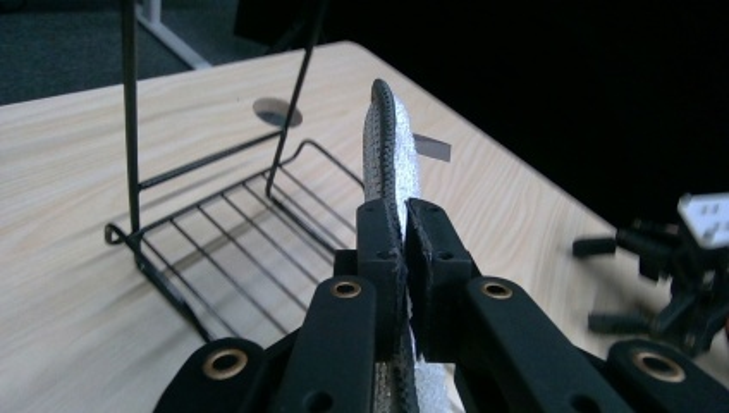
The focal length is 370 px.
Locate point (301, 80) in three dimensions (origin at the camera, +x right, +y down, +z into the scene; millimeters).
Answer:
(-38, -77, 227)

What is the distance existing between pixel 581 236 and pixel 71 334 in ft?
1.604

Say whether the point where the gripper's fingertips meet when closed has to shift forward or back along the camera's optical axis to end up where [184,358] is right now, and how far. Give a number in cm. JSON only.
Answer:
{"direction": "forward", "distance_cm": 8.0}

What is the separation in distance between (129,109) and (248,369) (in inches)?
5.59

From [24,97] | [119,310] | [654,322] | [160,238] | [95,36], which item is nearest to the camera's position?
[119,310]

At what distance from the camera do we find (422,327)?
3.23 inches

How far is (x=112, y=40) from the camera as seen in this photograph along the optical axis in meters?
1.650

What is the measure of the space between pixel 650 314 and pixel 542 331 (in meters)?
0.447

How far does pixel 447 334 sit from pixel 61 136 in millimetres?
297

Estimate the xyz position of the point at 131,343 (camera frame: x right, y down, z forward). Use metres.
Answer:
(-0.119, 0.070, 0.189)

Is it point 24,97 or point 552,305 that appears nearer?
point 552,305

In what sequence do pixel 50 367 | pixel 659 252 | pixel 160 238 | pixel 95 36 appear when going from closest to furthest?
pixel 50 367 → pixel 160 238 → pixel 659 252 → pixel 95 36

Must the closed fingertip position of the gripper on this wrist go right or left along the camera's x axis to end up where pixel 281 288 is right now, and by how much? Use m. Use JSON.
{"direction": "left", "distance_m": 0.064}

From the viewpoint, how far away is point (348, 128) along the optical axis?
40.8 centimetres

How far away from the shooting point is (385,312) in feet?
0.261

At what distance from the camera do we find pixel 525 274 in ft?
1.177

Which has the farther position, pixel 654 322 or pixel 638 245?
pixel 638 245

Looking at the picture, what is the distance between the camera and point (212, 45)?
1.890m

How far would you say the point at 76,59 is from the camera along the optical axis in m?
1.476

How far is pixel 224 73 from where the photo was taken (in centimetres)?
38.9

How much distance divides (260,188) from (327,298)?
0.243 m

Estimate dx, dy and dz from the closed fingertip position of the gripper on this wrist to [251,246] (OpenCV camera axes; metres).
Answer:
(-0.087, 0.020, 0.144)

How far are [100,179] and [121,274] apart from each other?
0.077m

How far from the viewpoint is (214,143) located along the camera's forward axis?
0.313 meters

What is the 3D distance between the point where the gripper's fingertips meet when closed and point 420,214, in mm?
17

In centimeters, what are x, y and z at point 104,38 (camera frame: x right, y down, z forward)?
(-115.0, -74.1, 163.1)
